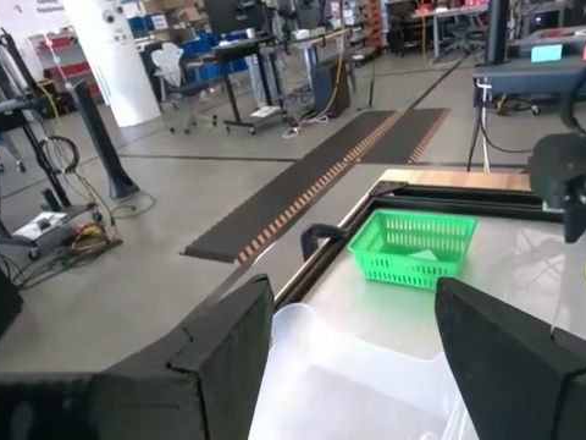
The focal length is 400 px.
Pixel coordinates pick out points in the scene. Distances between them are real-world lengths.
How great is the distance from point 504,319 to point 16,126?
310.0cm

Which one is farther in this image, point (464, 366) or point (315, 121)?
point (315, 121)

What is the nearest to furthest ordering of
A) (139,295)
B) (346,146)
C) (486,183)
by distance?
(486,183) → (139,295) → (346,146)

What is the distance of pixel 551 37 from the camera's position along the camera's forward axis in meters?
1.009

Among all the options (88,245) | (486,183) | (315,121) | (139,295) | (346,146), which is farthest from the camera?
(315,121)

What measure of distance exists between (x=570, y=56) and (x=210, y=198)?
8.937ft

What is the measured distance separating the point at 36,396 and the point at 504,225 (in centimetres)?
67.1

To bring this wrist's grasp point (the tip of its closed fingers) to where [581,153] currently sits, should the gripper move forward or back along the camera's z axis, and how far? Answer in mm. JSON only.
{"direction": "forward", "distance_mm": 204}

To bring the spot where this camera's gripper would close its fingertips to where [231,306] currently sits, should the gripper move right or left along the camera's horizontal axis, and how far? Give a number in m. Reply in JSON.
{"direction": "left", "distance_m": 0.031}

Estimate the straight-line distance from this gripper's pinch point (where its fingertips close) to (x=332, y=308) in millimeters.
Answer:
436

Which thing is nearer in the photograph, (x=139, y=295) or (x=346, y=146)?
(x=139, y=295)

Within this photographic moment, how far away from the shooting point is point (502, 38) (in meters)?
0.957

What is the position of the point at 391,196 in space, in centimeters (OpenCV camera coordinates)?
(19.1, -4.6, 75.7)

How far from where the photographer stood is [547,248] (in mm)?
534

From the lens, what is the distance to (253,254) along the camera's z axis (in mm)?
2378

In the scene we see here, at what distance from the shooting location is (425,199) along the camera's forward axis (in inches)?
28.09

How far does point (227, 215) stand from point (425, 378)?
2625mm

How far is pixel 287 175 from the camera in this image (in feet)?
10.981

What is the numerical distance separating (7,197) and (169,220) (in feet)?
6.275

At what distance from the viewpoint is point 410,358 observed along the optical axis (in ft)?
1.198

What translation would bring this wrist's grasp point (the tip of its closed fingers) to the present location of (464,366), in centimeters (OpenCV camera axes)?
(2.1, 1.3, -2.2)

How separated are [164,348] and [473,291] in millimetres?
69

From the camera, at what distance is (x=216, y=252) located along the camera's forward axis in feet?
8.166

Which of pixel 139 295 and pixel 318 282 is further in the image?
pixel 139 295

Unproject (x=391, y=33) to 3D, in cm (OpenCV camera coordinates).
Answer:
(144.9, -273.8, 571.9)

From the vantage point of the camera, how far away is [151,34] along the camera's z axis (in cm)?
517.8

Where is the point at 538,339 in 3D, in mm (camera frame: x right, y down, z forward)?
(44, 21, 67)
